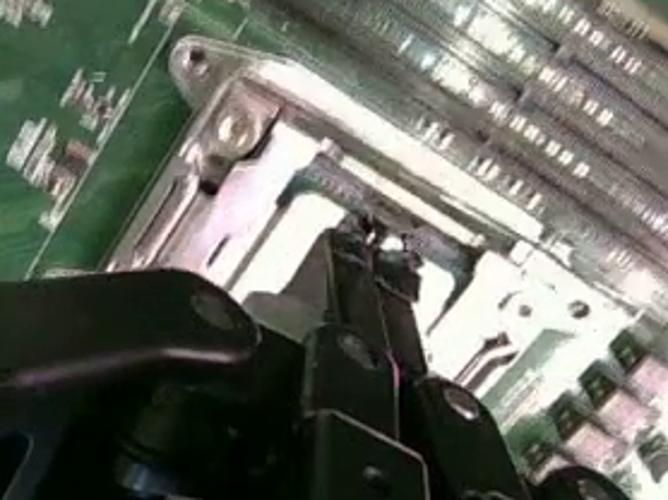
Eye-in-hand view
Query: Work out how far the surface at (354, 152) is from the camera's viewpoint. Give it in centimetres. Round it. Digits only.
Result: 18
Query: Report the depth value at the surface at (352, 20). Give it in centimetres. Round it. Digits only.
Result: 18
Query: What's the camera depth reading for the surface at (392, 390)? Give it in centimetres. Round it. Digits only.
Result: 12
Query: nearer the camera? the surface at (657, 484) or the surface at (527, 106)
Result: surface at (527, 106)
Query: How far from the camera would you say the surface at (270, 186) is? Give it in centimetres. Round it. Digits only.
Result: 18
